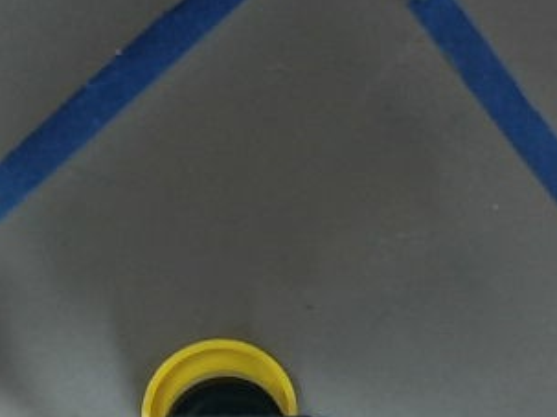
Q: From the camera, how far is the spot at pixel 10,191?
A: 7.7 in.
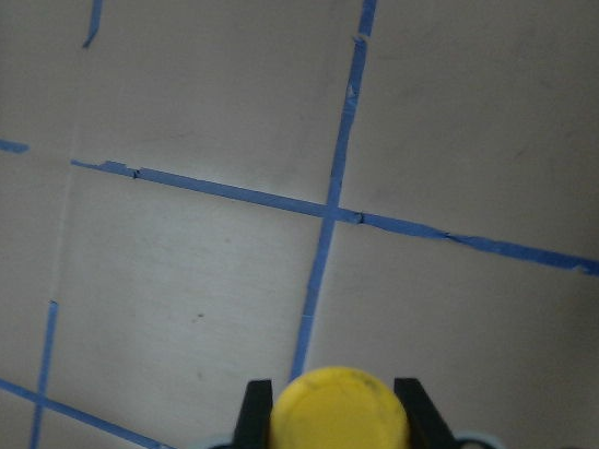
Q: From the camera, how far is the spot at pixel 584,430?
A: 13.8 in.
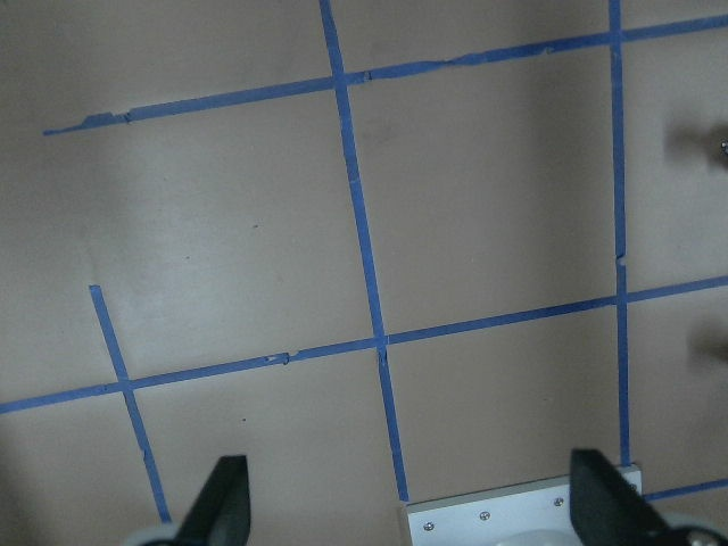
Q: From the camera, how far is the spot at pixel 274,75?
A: 17.4 in.
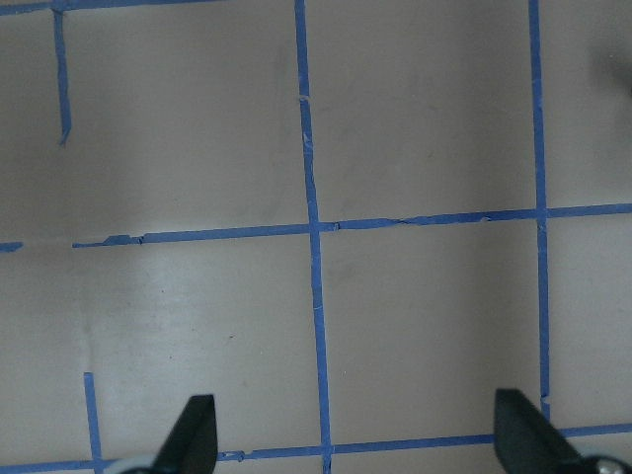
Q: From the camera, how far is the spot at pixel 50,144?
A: 18.5 in.
